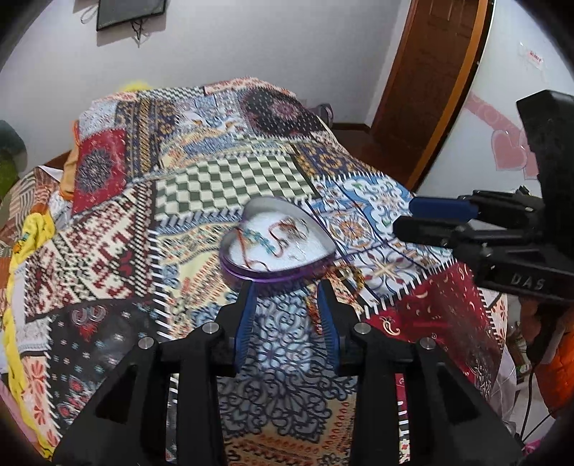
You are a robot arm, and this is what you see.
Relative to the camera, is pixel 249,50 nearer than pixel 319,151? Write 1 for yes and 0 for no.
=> 0
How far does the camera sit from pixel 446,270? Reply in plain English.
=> Around 22.6 cm.
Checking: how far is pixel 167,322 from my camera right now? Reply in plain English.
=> It's roughly 15.7 cm from the lens.
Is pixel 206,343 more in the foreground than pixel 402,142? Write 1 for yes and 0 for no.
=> 1
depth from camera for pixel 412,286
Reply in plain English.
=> It's about 18.5 cm away.
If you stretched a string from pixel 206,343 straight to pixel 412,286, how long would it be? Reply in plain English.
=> Looks like 19.1 cm.
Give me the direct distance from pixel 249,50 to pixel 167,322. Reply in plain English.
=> 151.7 cm or so.
